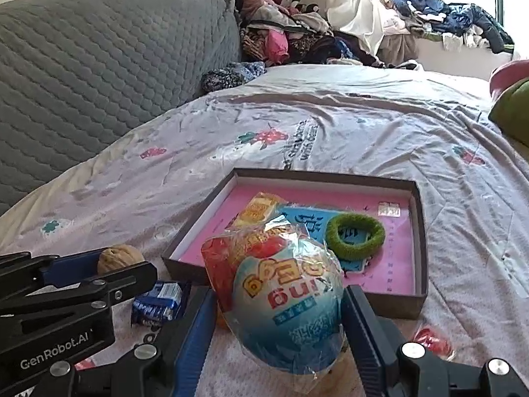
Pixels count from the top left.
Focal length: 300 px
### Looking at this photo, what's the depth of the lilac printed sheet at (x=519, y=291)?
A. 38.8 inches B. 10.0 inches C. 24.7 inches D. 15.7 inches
B

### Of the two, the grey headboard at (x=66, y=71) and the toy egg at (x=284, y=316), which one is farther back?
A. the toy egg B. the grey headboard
B

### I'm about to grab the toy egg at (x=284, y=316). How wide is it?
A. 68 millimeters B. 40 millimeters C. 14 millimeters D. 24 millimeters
B

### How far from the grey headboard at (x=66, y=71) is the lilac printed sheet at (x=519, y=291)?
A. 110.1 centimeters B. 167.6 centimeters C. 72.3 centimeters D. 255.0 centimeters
A

